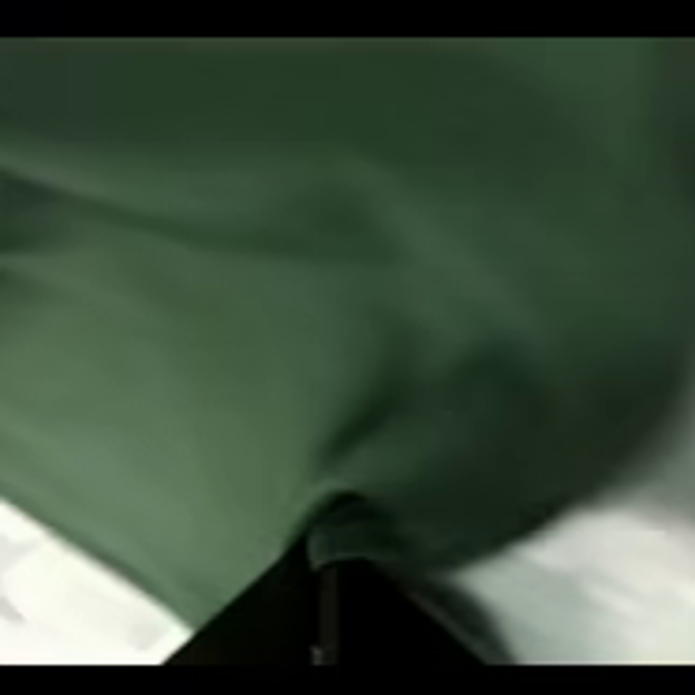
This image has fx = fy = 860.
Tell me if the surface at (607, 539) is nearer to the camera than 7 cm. no
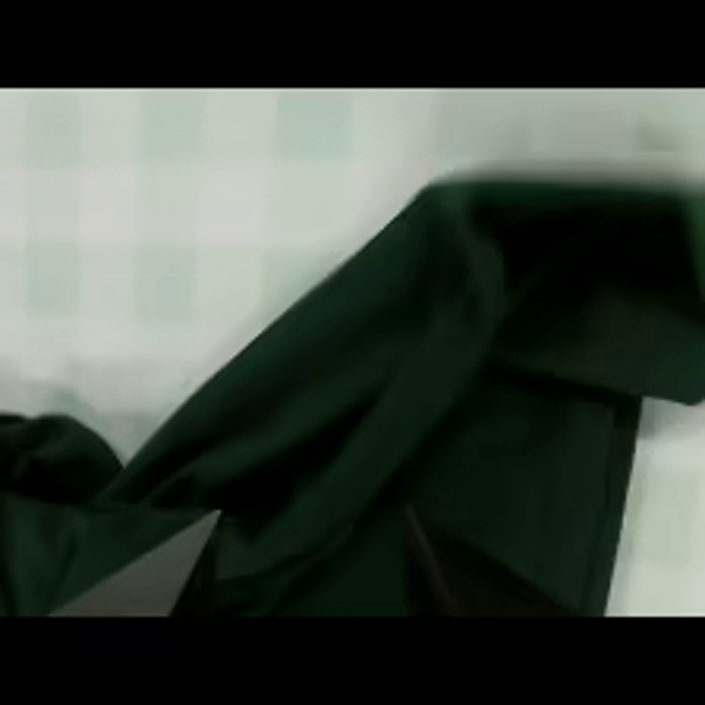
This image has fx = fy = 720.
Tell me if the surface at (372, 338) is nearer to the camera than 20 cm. no
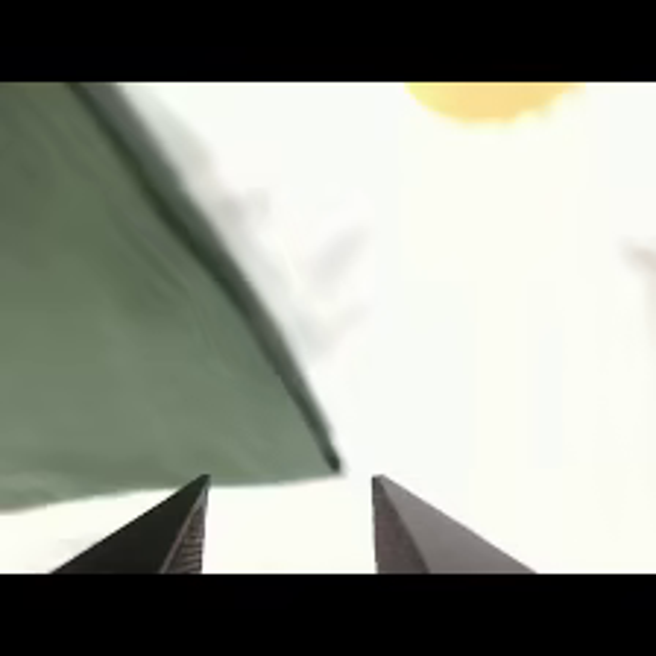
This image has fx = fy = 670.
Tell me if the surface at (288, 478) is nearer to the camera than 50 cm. yes
